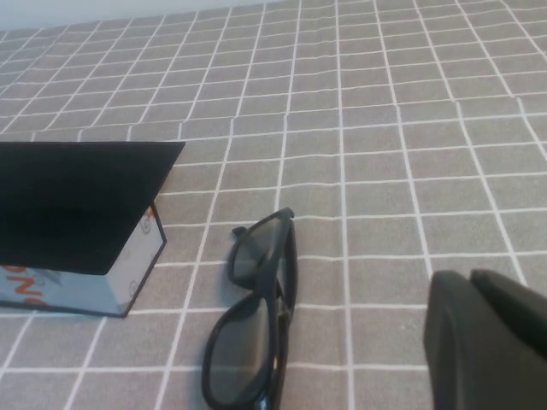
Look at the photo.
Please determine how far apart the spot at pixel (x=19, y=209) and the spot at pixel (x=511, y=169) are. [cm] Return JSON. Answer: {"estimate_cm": 34.7}
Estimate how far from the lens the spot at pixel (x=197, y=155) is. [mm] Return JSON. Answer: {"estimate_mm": 457}
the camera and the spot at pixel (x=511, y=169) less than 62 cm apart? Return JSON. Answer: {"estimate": true}
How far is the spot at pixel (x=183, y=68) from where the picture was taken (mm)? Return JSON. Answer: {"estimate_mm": 617}
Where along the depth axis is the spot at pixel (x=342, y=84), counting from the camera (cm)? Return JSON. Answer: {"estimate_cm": 52.5}
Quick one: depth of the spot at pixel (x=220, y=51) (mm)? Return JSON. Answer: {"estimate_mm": 643}
